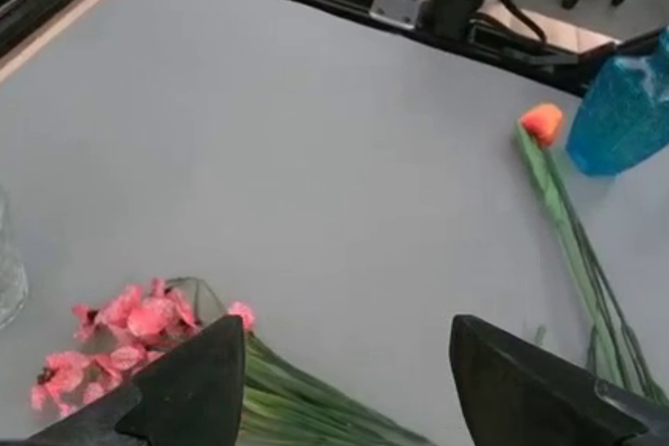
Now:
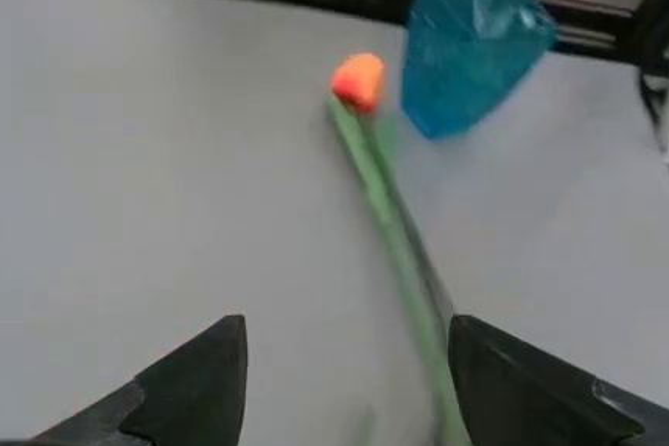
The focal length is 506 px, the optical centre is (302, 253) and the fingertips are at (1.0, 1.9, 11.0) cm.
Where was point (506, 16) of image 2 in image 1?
out of view
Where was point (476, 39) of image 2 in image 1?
[647, 101]
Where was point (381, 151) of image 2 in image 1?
[557, 170]
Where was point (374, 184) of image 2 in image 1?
[550, 191]
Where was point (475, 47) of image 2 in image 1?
[644, 106]
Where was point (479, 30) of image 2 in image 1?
[651, 94]
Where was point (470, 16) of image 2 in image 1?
[645, 84]
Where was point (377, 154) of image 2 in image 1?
[553, 172]
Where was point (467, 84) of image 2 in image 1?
[630, 135]
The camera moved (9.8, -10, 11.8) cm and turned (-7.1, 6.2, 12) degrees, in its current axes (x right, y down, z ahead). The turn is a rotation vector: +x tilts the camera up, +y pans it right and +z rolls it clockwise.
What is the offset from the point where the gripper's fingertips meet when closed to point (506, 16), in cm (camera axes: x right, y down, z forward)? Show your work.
Match in image 1: out of view, so can't triangulate
Estimated depth ≈ 29.2 cm
Right of the camera ≈ 11.9 cm
Down from the camera ≈ -13.9 cm
Offset = (right, down, depth) − fingertips = (11.9, -13.9, 29.2) − (1.0, 1.9, 11.0) = (10.9, -15.8, 18.2) cm
Between the fingers? no
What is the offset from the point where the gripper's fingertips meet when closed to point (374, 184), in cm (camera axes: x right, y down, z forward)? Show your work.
Match in image 1: (550, 191)
Lens distortion: small
With the camera's turn undone = (550, 191) rotated by (7.1, -6.2, -12) degrees = (467, 86)
Disparity in y = 86 − 184 = -98 px
Pixels from centre = 86 − 253 = -167 px
Depth = (focal length × move down − pixels from centre × move ahead) / disparity = (506 × (-10) − (-167) × 11.8) / (-98) = (-5060 − (-1970.6)) / (-98) = -3089.4 / (-98) = 31.5 cm
Right of the camera = (x − centre x) × depth / focal length = (374 − 302) × 31.5 / 506 = 4.5 cm
Down from the camera = (y − centre y) × depth / focal length = (184 − 253) × 31.5 / 506 = -4.3 cm
Offset = (right, down, depth) − fingertips = (4.5, -4.3, 31.5) − (1.0, 1.9, 11.0) = (3.5, -6.2, 20.5) cm
Between the fingers? no
